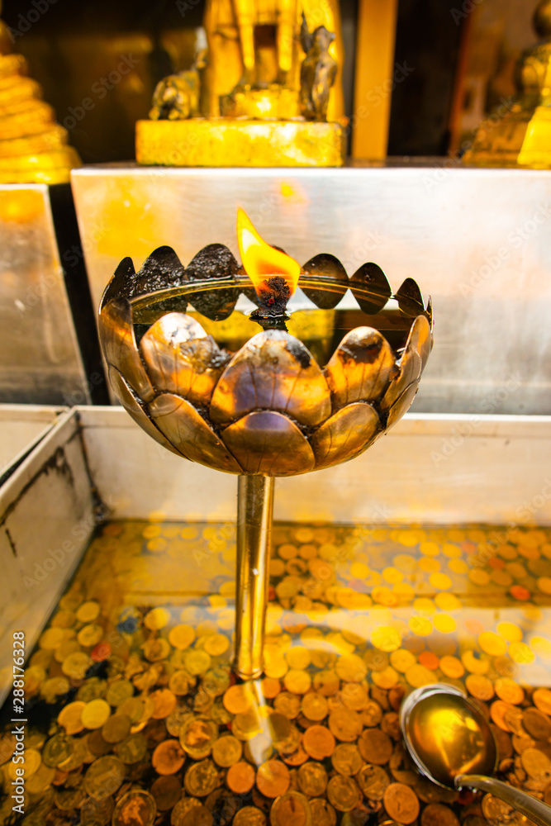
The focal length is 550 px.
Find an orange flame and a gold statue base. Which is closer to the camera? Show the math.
Orange flame: pixel (263, 258), depth: about 38.3 cm
Gold statue base: pixel (239, 142), depth: about 61.2 cm
Compare the depths: 38.3 < 61.2
Closer: orange flame
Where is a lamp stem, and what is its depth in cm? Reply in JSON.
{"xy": [253, 570], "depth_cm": 44.3}
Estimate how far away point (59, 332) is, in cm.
69.0
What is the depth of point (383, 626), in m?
0.570
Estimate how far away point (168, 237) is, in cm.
64.1
